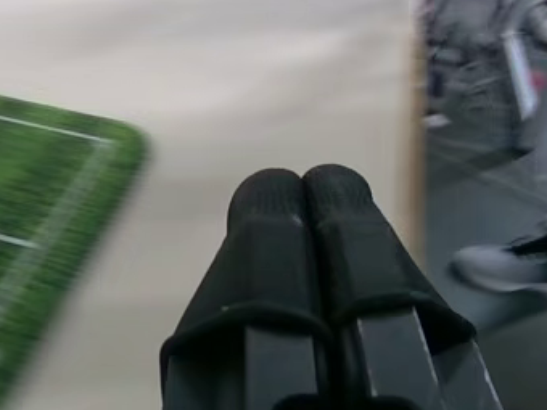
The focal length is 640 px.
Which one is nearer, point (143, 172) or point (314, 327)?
point (314, 327)

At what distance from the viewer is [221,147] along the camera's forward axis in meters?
0.22

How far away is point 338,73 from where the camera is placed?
0.897 ft

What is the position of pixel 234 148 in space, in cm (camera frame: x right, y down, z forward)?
(-1.4, -2.0, 21.8)

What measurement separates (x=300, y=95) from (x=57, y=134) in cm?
9.6

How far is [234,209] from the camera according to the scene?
3.39 inches

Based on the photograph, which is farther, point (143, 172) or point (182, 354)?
point (143, 172)

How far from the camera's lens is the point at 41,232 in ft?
0.57

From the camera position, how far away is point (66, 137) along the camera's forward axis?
0.21 m

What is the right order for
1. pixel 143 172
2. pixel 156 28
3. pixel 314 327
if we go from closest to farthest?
pixel 314 327
pixel 143 172
pixel 156 28

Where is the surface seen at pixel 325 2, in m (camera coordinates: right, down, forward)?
(0.028, -0.109, 0.336)

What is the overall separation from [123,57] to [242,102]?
58 millimetres

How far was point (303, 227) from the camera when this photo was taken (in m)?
0.08

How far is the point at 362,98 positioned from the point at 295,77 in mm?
30

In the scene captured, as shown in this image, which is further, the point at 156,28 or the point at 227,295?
the point at 156,28

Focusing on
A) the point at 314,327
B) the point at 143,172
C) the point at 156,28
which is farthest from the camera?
the point at 156,28

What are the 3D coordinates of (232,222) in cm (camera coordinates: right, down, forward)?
(-0.5, 0.2, 8.2)

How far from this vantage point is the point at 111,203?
7.34 inches

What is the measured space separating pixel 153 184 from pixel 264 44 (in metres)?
0.12

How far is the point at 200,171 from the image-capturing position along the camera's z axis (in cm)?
20.5

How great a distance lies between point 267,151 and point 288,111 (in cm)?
3.1

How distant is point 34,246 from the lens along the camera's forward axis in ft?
0.55

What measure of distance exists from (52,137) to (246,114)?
7.1 centimetres
